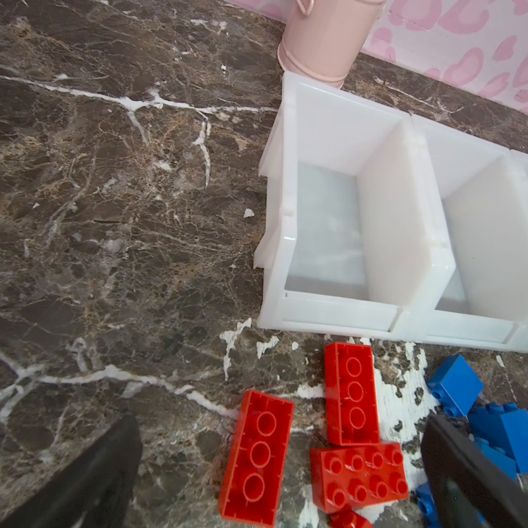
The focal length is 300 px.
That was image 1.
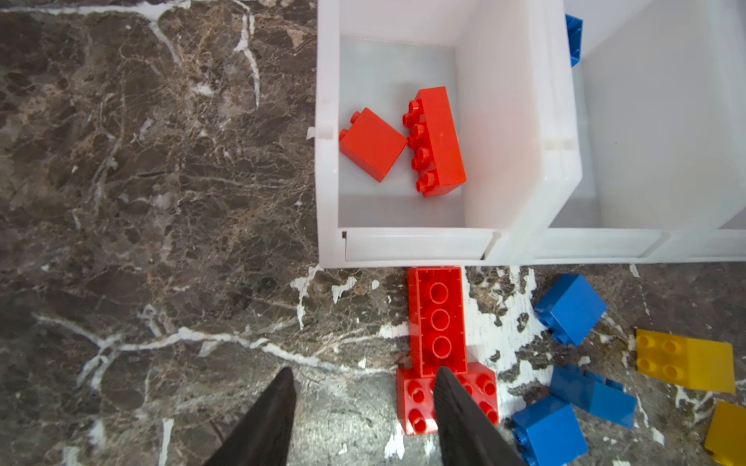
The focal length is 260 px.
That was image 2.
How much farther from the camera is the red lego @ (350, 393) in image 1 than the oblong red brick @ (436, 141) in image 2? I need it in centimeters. 4.8
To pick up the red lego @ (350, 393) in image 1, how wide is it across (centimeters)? 3.7
